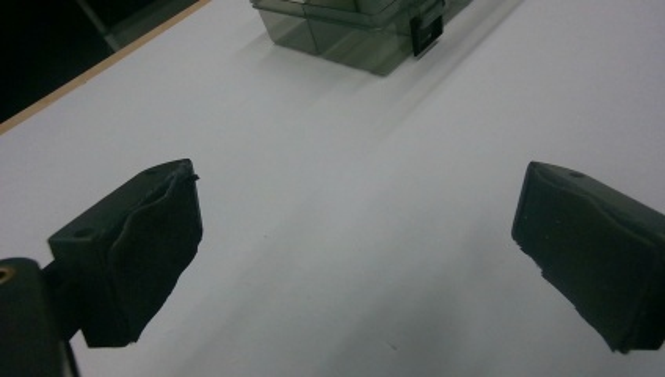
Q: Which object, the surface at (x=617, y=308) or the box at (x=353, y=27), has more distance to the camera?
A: the box at (x=353, y=27)
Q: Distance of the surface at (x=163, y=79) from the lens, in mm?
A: 308 mm
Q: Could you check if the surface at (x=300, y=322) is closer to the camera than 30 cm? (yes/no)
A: yes
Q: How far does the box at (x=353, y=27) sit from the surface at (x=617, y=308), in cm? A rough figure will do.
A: 18 cm
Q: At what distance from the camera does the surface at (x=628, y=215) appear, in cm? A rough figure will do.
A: 6 cm
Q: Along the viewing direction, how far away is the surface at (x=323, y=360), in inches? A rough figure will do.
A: 5 in
